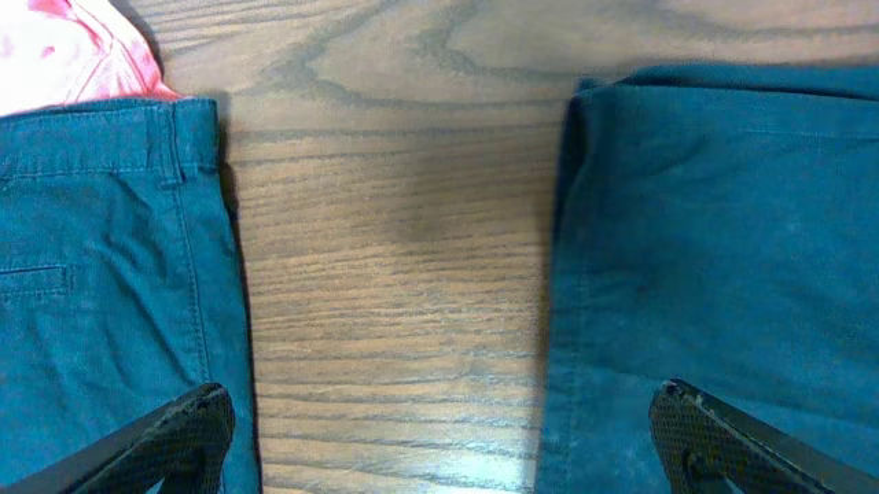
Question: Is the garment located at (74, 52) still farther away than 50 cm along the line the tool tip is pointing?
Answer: nope

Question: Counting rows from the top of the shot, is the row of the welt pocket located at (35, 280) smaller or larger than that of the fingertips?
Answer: smaller

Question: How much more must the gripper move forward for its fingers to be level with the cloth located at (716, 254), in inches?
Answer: approx. 4.4 in

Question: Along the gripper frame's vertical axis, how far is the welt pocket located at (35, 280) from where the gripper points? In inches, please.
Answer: 1.4 in down

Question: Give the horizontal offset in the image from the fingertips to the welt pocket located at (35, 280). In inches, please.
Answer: 7.8 in left

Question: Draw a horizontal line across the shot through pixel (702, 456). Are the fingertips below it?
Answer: nope

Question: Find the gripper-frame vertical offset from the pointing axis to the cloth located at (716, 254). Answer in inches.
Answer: 0.8 in down

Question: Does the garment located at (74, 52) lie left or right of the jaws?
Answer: left

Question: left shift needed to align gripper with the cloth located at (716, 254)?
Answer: nope

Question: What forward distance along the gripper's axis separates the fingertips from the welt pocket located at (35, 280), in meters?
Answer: approx. 0.113 m

